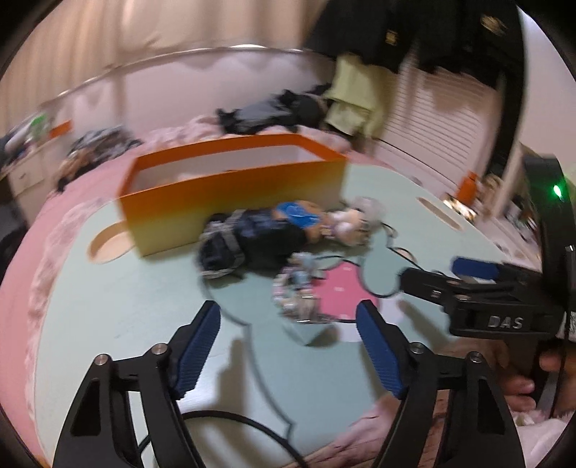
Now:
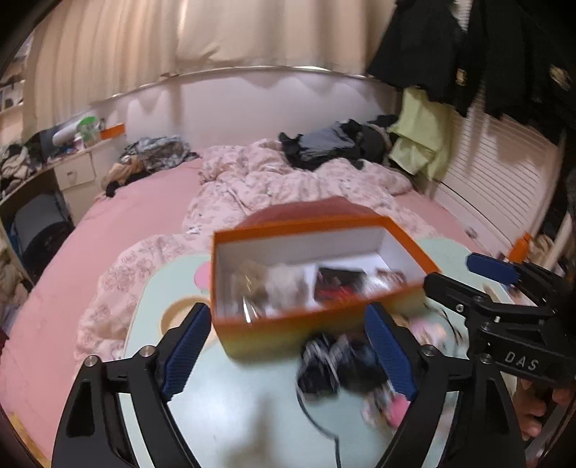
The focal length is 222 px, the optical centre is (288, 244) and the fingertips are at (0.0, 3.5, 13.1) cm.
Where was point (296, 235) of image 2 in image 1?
[209, 153]
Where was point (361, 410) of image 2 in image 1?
[274, 294]
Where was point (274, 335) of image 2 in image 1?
[180, 216]
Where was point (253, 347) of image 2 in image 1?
[161, 238]
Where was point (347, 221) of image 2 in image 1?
[257, 139]
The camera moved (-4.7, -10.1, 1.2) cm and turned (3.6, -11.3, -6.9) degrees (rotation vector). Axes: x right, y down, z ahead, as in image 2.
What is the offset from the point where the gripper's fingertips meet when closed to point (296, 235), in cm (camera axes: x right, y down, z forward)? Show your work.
In image 1: (209, 153)
Lens distortion: too large to triangulate
Depth by eye ≈ 27.8 cm
Right of the camera = (x - centre x) · depth / focal length = (296 - 288) · 27.8 / 222 = 1.0 cm
Down from the camera = (y - centre y) · depth / focal length = (235 - 244) · 27.8 / 222 = -1.1 cm
Offset = (right, down, depth) - fingertips = (1.0, -1.1, 27.8) - (0.0, 3.5, 13.1) = (1.0, -4.6, 14.7) cm
If I closed now, would that point be between the fingertips? no
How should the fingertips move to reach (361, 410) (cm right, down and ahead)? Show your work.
In image 1: (274, 294)
Lens distortion: too large to triangulate
Depth by eye ≈ 14.9 cm
Right of the camera ≈ 6.6 cm
Down from the camera ≈ 14.7 cm
Offset = (right, down, depth) - fingertips = (6.6, 14.7, 14.9) - (0.0, 3.5, 13.1) = (6.6, 11.2, 1.8) cm
If I closed now, would that point be between the fingertips? no
